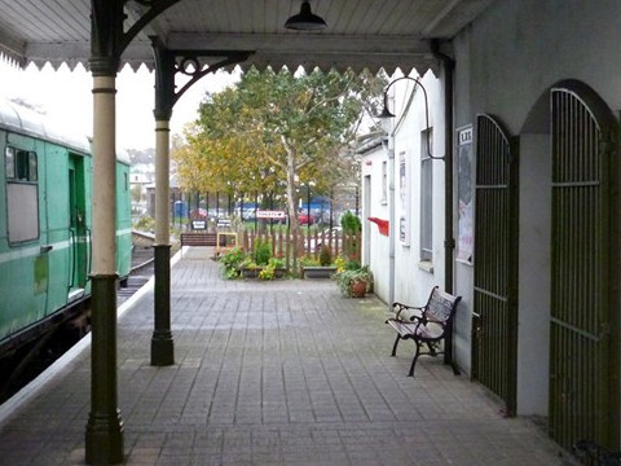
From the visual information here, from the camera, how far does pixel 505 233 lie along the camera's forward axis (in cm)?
762

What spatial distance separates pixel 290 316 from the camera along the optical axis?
15.0 meters

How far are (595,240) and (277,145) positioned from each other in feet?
84.4

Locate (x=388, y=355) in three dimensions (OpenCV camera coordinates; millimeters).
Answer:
(897, 1401, 10859)

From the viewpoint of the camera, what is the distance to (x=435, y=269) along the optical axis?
36.2 feet

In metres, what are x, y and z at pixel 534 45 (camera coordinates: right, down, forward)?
(1.67, -1.39, 7.06)

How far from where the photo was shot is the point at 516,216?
741 centimetres

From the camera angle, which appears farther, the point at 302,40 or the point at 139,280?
the point at 139,280

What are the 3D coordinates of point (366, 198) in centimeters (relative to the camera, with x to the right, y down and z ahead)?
(120, -73, 2025)

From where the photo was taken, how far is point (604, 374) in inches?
214

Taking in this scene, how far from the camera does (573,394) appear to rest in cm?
608

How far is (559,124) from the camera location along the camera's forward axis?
630 centimetres

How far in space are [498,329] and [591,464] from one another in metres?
3.25

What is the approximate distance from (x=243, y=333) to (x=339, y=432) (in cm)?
590

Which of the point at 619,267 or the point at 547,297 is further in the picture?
the point at 547,297

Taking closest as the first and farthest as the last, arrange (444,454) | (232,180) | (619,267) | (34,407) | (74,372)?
(619,267)
(444,454)
(34,407)
(74,372)
(232,180)

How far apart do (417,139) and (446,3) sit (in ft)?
13.9

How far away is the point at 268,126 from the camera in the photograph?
2916 cm

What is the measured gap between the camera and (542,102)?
6.96 m

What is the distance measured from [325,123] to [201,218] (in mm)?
13939

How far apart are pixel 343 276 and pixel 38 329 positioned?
876cm

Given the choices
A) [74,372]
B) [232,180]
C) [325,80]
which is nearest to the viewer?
[74,372]

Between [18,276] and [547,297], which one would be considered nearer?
[547,297]
